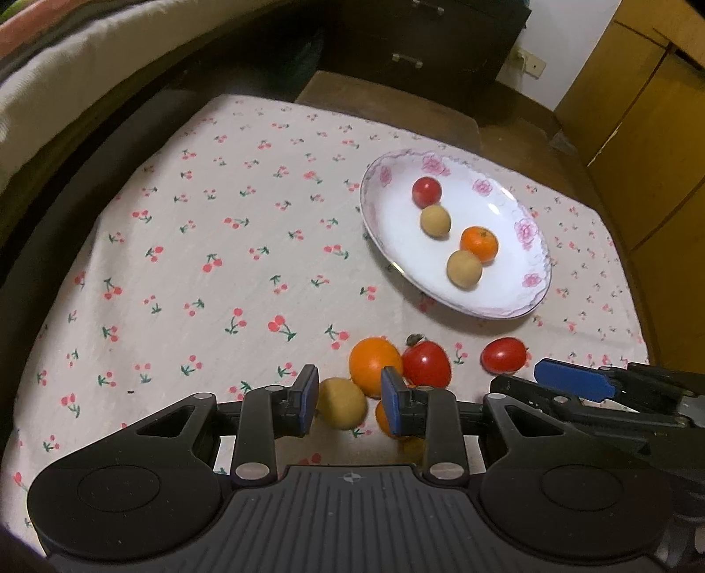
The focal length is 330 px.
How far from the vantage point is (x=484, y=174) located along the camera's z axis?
31.1 cm

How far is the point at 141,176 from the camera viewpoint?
240 millimetres

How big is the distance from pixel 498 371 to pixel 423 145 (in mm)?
276

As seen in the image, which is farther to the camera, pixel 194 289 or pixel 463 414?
pixel 194 289

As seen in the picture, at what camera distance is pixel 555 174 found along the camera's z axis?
3.334 feet

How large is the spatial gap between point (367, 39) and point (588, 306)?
94.0cm

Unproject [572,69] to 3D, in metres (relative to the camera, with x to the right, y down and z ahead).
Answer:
(0.953, -0.985, 0.918)

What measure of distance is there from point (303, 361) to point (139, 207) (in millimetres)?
186

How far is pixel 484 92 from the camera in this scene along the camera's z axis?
848 mm

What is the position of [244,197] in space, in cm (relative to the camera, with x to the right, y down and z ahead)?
(-9.1, -8.5, 26.0)

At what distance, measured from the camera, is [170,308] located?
0.645 ft

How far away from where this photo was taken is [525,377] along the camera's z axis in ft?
0.787

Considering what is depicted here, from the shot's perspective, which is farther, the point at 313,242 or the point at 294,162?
the point at 294,162

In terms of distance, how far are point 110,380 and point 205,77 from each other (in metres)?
0.352

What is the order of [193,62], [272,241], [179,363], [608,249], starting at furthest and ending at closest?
[608,249], [193,62], [272,241], [179,363]

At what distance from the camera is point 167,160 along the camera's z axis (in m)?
0.258

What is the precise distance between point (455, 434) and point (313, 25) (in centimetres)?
97.4

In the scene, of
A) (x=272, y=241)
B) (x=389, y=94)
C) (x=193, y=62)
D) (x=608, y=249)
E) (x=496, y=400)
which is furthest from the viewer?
(x=389, y=94)

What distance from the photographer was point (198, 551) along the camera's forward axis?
0.037 meters

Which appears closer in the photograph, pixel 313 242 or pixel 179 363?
pixel 179 363

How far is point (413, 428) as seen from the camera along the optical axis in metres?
0.103

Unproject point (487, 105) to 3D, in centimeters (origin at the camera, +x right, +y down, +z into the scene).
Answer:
(58.0, -82.4, 114.7)
